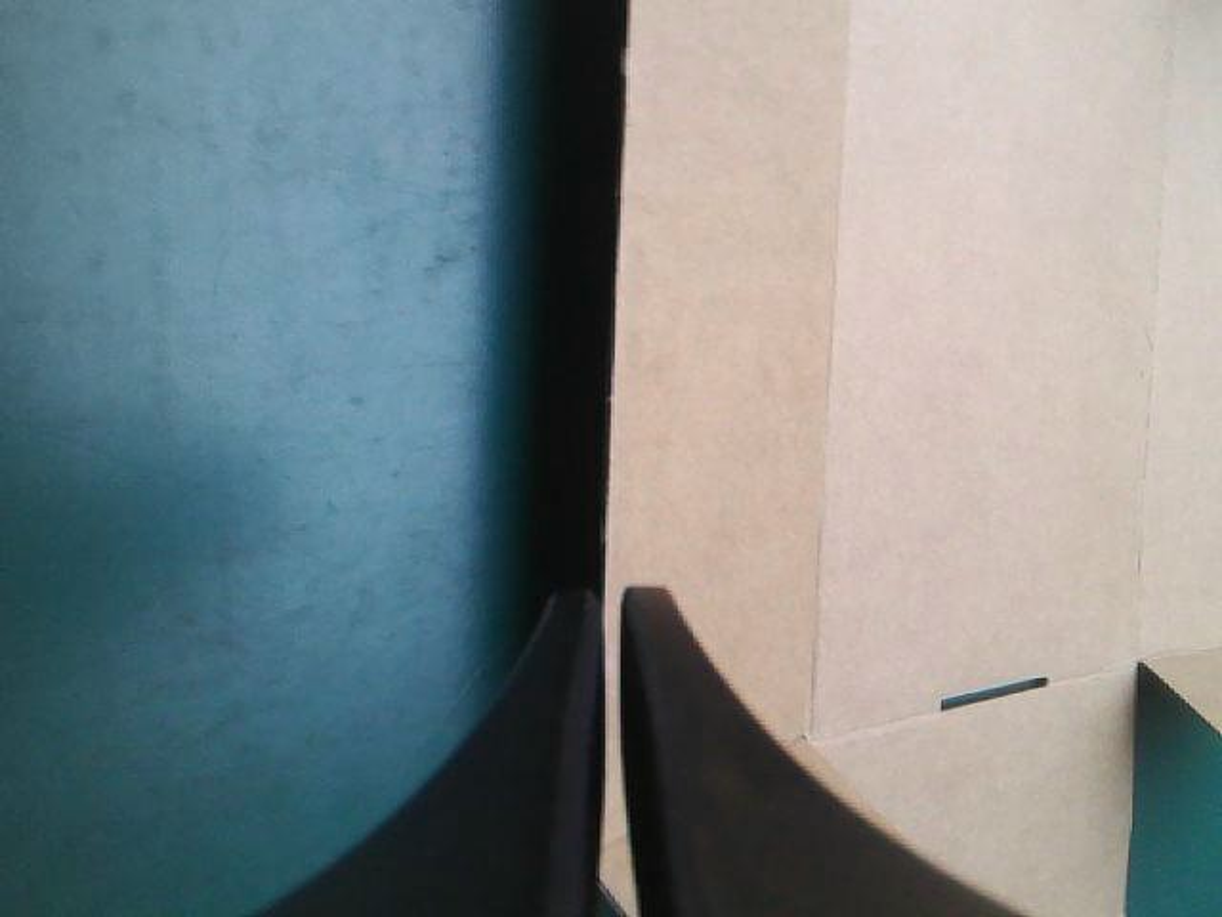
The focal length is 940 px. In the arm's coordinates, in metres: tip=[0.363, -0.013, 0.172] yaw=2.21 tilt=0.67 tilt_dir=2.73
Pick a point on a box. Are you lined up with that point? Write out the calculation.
Box: pixel (915, 384)
Going straight down, the gripper lands at: (349, 547)
Error right in the picture ≈ 0.185 m
Error up in the picture ≈ 0.028 m
Picture right, in the arm's axes = (cos(yaw), sin(yaw)) = (cos(2.21), sin(2.21)) = (-0.597, 0.803)
Picture up, in the arm's axes = (-sin(yaw), cos(yaw)) = (-0.803, -0.597)
Move = error right × picture right + error up × picture up = 0.185 × (-0.597, 0.803) + 0.028 × (-0.803, -0.597) = (-0.133, 0.132) m
New position = tip + move = (0.363, -0.013) + (-0.133, 0.132) = (0.230, 0.119) m
Distance to move = √((-0.133)² + 0.132²) = 0.187 m
Lined up (within 0.02 m)? 0.187 ≥ 0.02, so no
